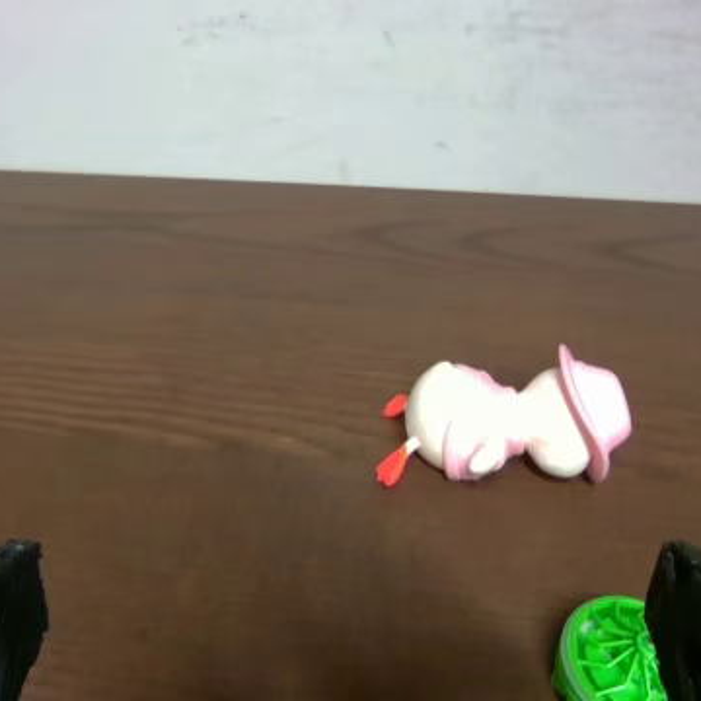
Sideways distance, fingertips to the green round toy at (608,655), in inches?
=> right by 3.8 inches
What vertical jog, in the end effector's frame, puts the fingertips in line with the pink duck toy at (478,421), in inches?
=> down by 3.5 inches
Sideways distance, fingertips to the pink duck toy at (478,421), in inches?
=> right by 2.6 inches
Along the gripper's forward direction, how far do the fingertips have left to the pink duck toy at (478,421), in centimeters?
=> roughly 18.3 centimeters
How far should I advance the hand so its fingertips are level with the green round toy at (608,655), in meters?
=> roughly 0.080 meters
